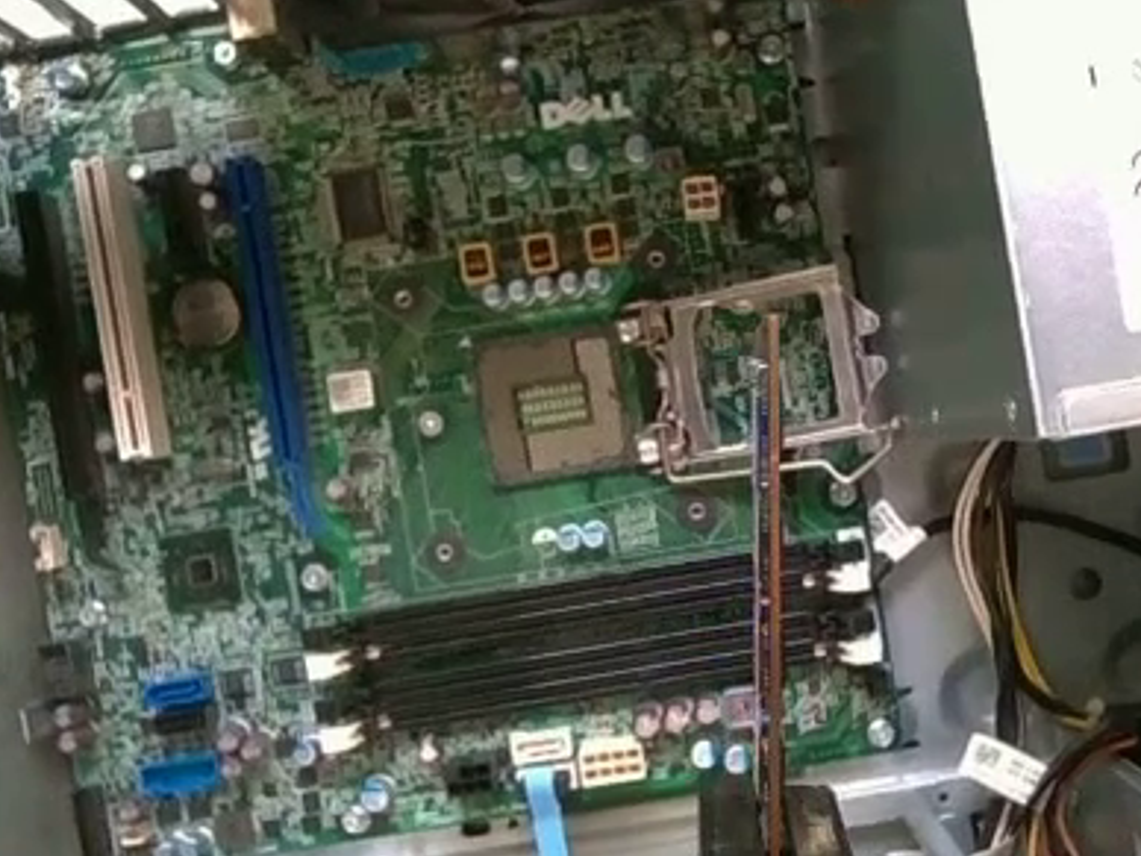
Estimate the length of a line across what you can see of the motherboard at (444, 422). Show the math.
Real span: about 25.0 cm
Endpoints: (24, 470), (877, 373)
Apparent span = sqrt((877 - 24)^2 + (470 - 373)^2) = 858 px
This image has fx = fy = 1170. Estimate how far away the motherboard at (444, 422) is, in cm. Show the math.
Depth = focal length * real span / apparent span = 1170 * 25.0 / 858 = 34.1 cm
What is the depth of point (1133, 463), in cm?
35.5
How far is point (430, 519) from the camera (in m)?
0.342
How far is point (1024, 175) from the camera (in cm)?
20.0
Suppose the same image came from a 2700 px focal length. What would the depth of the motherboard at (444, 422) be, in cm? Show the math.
Depth = focal length * real span / apparent span = 2700 * 25.0 / 858 = 78.7 cm
